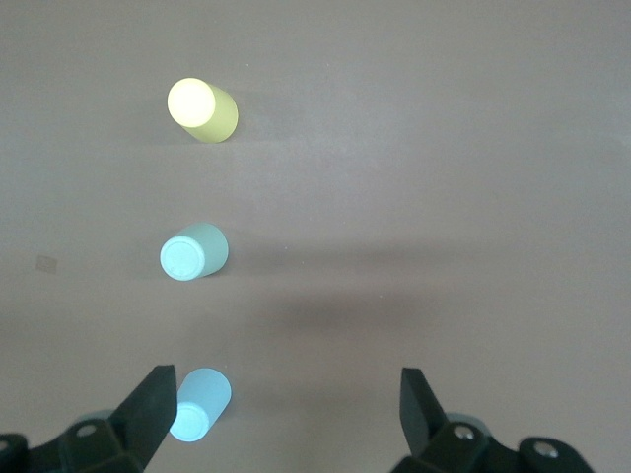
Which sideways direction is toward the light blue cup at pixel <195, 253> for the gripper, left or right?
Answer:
left
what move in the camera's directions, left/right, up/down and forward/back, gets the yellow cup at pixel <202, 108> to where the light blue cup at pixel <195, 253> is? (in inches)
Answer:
left: 0.6, down: 6.7, forward: 0.8
